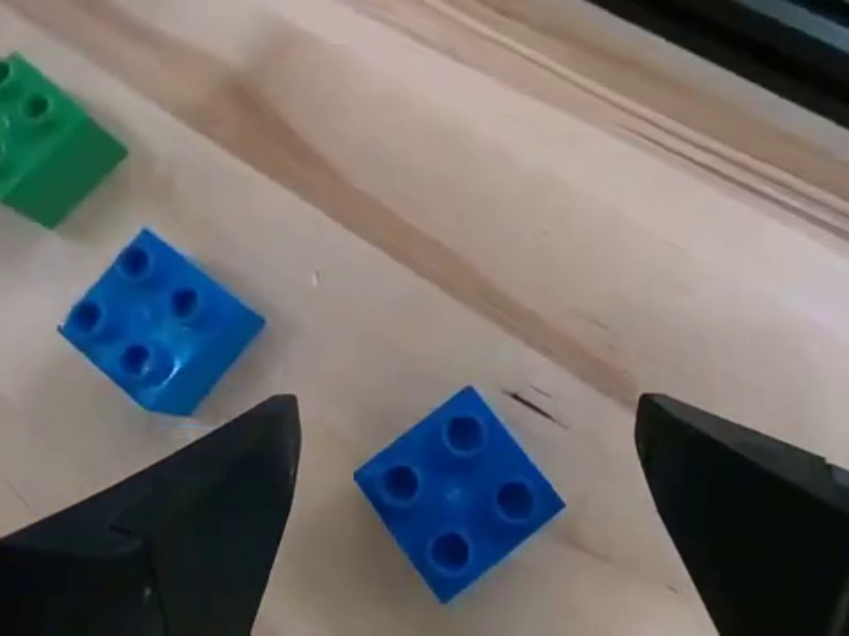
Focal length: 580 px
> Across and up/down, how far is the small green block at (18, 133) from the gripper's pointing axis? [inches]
4.6 in left / 1.9 in up
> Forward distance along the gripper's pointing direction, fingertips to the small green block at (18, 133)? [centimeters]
roughly 6.2 cm
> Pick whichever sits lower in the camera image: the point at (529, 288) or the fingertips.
the fingertips
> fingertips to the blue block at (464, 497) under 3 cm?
yes
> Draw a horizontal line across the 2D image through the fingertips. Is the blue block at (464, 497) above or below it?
below
